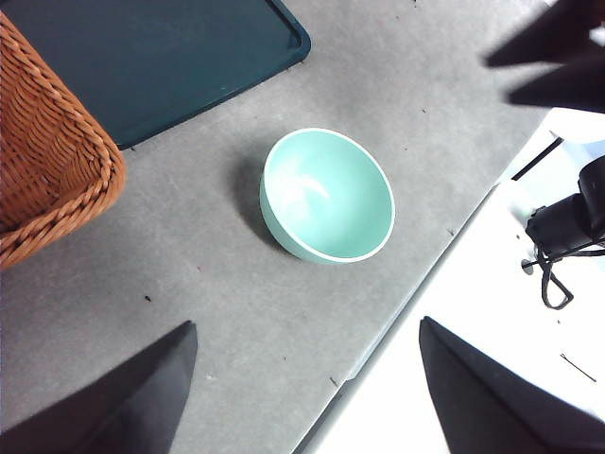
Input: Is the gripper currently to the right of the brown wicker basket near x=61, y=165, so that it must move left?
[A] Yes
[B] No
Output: A
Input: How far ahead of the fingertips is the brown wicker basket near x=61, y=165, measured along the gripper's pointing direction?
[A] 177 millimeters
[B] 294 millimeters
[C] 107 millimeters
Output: A
